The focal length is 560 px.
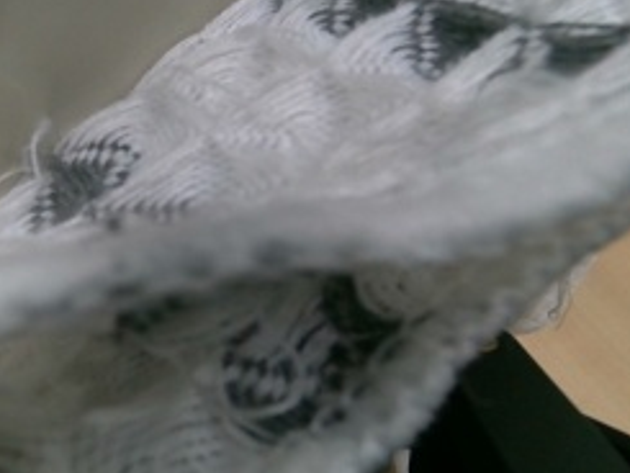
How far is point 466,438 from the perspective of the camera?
6.3cm

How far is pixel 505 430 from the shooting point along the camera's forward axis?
0.06 m

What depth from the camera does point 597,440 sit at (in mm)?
60

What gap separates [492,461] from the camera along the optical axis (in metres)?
0.06

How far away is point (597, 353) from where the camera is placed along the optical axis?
15.4cm
